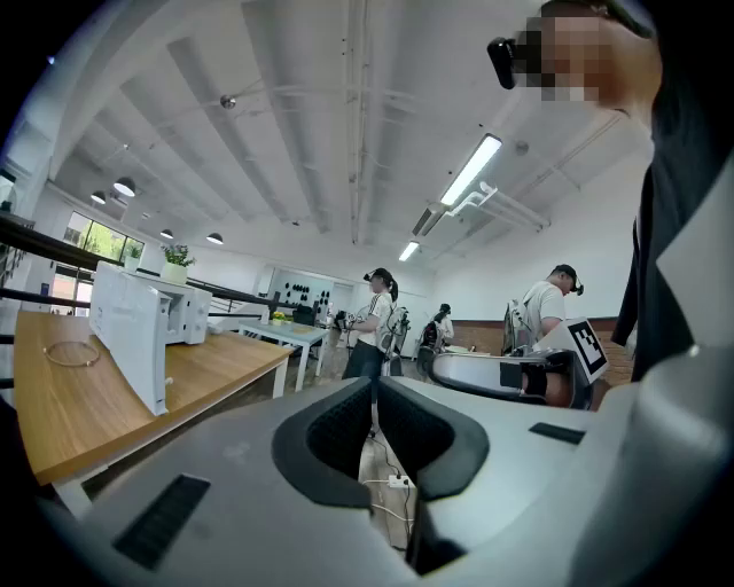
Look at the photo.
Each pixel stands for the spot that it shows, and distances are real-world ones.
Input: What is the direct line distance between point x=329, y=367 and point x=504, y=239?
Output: 4.20 m
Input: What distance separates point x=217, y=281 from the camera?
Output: 4.54 m
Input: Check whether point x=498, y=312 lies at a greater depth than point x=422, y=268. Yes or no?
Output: No
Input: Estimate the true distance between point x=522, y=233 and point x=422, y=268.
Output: 3.27 m
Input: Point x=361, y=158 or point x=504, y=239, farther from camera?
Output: Point x=504, y=239
